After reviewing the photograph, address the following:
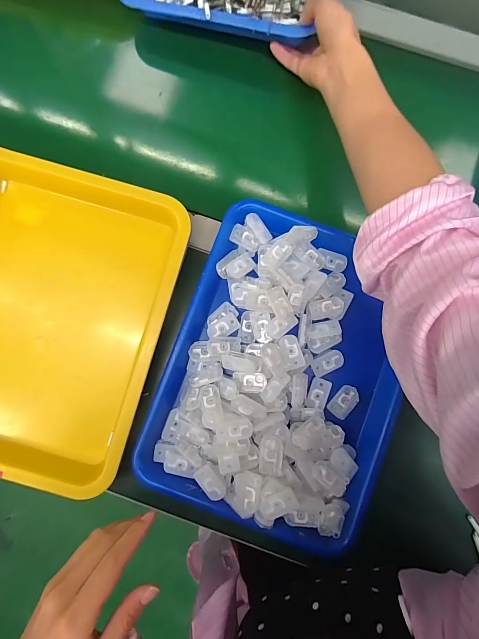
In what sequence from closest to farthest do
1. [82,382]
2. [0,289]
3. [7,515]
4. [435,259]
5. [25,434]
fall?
[435,259] → [0,289] → [25,434] → [82,382] → [7,515]

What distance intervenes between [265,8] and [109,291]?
0.42 metres

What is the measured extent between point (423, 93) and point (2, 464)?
0.77 meters

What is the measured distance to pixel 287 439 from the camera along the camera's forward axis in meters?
0.33

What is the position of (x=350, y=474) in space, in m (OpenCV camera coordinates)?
(0.121, 0.168, 0.340)

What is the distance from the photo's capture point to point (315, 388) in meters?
0.35

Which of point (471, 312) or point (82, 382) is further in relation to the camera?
point (82, 382)

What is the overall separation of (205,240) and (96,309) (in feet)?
0.81

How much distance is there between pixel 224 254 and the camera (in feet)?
1.18

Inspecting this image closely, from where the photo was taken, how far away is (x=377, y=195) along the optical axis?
28.4 cm

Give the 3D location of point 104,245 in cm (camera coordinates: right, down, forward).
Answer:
(-20.5, -11.2, 47.5)

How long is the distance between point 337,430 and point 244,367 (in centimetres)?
12.2

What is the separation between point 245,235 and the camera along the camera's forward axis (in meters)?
0.36

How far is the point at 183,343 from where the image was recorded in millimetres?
347

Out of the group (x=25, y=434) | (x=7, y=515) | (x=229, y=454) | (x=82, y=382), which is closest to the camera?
(x=229, y=454)

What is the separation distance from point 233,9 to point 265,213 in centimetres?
24.3

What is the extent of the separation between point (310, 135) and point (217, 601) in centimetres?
54.1

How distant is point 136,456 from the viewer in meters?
0.33

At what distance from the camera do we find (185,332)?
1.131 feet

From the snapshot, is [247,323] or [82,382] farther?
[82,382]

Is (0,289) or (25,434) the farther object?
(25,434)

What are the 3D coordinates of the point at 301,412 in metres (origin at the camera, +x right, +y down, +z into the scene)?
(0.068, 0.102, 0.341)

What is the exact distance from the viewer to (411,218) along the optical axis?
244mm
